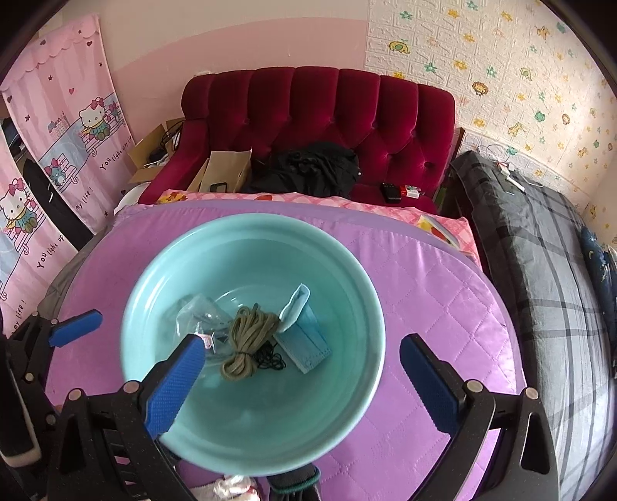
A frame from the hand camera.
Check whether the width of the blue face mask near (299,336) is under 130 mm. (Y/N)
Y
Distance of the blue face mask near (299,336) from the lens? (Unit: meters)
0.284 m
